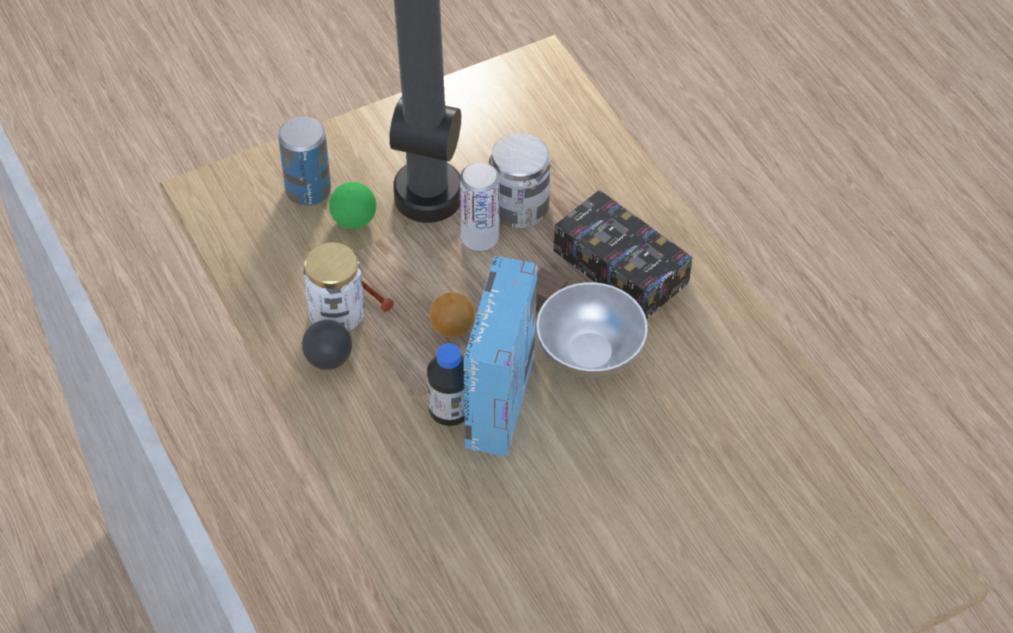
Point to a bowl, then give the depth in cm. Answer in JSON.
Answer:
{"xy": [591, 330], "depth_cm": 249.5}

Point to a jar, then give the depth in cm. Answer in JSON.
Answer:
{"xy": [334, 285], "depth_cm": 240.6}

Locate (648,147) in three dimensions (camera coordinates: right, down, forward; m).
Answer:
(0.294, -0.350, 3.818)

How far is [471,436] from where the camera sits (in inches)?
92.75

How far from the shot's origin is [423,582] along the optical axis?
2265mm

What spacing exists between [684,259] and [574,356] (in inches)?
7.99

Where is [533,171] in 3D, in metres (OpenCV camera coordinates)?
(0.036, -0.198, 2.520)

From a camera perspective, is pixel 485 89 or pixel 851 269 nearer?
pixel 485 89

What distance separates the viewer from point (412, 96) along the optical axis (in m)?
2.428

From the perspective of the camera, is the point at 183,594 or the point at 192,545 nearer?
the point at 192,545

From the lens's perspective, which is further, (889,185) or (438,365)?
(889,185)

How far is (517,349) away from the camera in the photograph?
2278 mm

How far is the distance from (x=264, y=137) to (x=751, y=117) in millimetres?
1018

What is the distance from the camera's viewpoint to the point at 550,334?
2.471 metres

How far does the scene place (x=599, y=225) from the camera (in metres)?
2.536

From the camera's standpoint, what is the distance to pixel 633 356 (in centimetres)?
240.3

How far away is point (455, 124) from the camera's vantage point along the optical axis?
8.241 ft

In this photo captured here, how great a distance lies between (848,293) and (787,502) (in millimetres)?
1320

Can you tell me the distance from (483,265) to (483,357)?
36.3 cm
